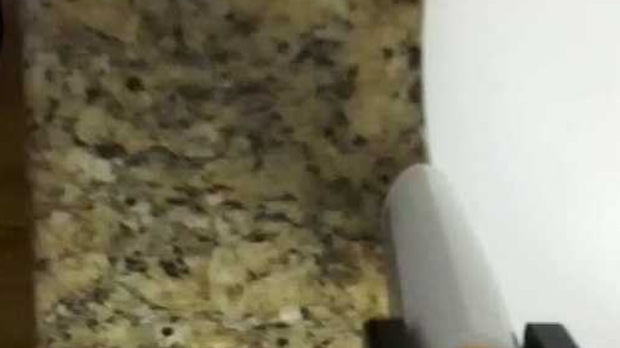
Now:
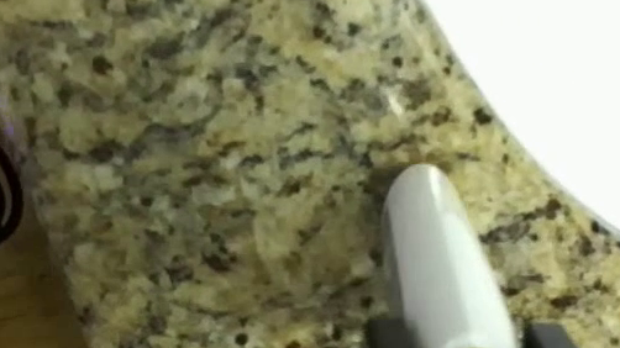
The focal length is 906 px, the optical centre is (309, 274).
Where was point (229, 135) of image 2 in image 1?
[221, 178]
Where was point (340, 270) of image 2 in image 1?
[270, 312]
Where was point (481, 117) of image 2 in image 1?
hidden
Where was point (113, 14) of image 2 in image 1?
[161, 49]
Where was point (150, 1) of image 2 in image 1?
[197, 52]
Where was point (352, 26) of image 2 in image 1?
[359, 138]
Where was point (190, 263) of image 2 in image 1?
[148, 261]
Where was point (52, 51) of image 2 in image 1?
[96, 57]
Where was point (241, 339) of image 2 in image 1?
[166, 332]
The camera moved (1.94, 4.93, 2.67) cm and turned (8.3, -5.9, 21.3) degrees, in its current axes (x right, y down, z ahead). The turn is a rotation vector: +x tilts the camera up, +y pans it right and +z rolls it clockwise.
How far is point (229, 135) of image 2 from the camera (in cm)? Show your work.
In image 1: (221, 178)
Lens distortion: small
Corrected for the turn = (221, 178) rotated by (-8.3, 5.9, -21.3) degrees = (308, 328)
Disparity in y = 328 − 135 = 193 px
Pixels from centre = 328 − 274 = 54 px
Depth = (focal length × move down − pixels from centre × move ahead) / disparity = (906 × 4.93 − 54 × 2.67) / 193 = (4466.58 − 144.18) / 193 = 4322.4 / 193 = 22.4 cm
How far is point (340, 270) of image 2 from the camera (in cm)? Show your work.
In image 1: (270, 312)
Lens distortion: small
Corrected for the turn = (270, 312) rotated by (-8.3, 5.9, -21.3) degrees = (403, 437)
Disparity in y = 437 − 270 = 167 px
Pixels from centre = 437 − 274 = 163 px
Depth = (focal length × move down − pixels from centre × move ahead) / disparity = (906 × 4.93 − 163 × 2.67) / 167 = (4466.58 − 435.21) / 167 = 4031.37 / 167 = 24.1 cm
